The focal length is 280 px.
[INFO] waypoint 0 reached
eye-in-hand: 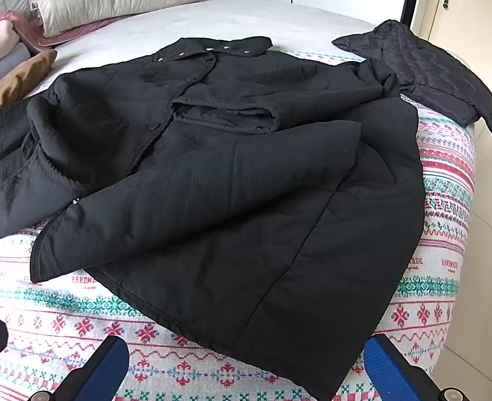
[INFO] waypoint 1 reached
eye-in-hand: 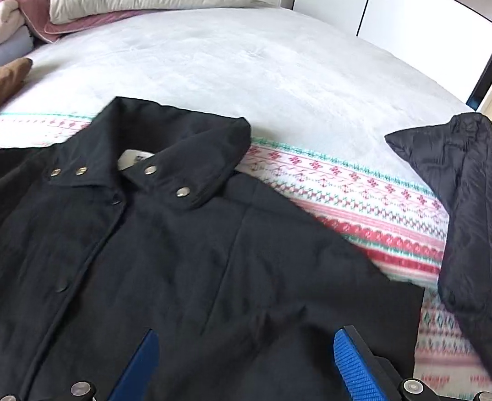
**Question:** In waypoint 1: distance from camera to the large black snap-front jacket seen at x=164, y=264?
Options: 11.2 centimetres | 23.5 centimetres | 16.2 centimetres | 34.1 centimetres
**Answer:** 23.5 centimetres

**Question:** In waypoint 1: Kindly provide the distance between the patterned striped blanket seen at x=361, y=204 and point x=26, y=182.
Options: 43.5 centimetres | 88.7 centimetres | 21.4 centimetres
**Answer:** 43.5 centimetres

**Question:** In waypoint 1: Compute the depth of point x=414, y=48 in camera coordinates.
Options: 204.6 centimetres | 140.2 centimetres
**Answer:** 140.2 centimetres

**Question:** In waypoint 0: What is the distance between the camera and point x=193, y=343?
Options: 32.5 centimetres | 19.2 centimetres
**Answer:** 19.2 centimetres

